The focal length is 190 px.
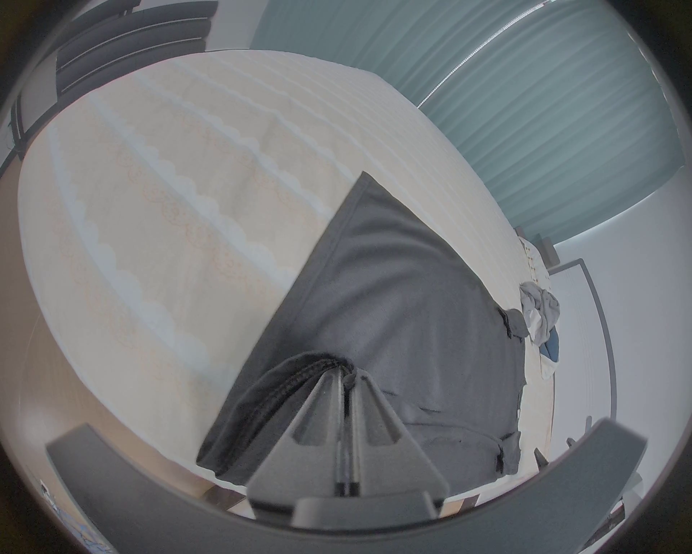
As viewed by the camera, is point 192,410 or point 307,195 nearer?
point 192,410

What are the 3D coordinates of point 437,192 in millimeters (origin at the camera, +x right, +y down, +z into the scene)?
(195, -177, 348)

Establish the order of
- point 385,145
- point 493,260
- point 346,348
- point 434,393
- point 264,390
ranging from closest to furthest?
point 264,390, point 346,348, point 434,393, point 385,145, point 493,260

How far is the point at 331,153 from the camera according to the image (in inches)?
8.30

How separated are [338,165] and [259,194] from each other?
0.12 m

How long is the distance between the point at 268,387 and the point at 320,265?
0.308ft

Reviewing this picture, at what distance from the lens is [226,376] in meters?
0.09

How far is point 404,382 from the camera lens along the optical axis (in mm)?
146

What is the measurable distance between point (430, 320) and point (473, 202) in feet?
1.80

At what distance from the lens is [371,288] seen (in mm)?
163

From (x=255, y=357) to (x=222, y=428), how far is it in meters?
0.05

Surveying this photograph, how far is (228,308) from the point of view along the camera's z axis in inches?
4.16

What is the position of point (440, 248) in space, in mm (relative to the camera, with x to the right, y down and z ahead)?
(139, -41, 252)

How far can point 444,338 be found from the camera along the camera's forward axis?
7.69 inches

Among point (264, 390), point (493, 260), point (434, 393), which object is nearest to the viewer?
point (264, 390)

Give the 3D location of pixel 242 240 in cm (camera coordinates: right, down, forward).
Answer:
(-7.3, -2.6, 12.3)

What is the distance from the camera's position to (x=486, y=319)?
27.4 cm

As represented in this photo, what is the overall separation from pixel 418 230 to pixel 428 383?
184mm

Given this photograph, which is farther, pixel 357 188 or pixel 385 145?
pixel 385 145

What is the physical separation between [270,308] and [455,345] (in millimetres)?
214

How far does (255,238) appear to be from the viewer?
5.09 inches

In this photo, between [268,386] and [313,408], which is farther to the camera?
[268,386]

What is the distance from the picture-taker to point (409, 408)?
0.14 meters
